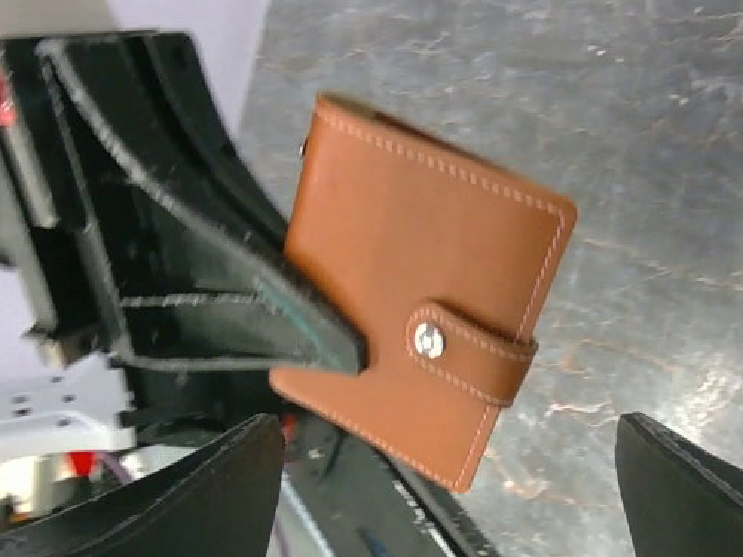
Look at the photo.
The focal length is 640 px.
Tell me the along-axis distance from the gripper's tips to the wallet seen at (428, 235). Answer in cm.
~5.5 cm.
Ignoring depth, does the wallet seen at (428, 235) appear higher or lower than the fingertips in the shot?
Higher.
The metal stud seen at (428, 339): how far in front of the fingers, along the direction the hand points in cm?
~4.1 cm.
